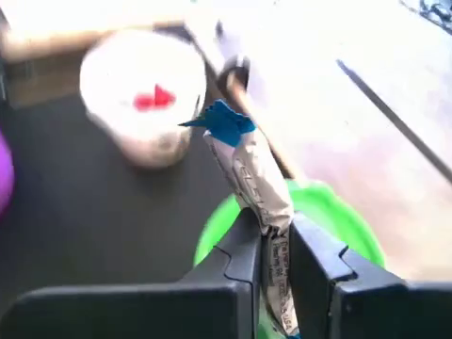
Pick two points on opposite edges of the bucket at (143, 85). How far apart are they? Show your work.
Actual size ≈ 16.7 cm
Edges: (120, 149), (159, 34)
Size in pixels = √((159 − 120)² + (149 − 34)²) = 121 px
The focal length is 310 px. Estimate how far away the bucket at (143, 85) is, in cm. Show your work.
Distance from the camera = focal length × actual size ÷ size in pixels = 310 × 16.7 ÷ 121 = 42.8 cm
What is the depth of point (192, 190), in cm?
42.8
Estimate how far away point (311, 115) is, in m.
1.776
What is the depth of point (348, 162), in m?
1.631
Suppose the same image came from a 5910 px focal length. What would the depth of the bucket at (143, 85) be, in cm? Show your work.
Distance from the camera = focal length × actual size ÷ size in pixels = 5910 × 16.7 ÷ 121 = 815.7 cm
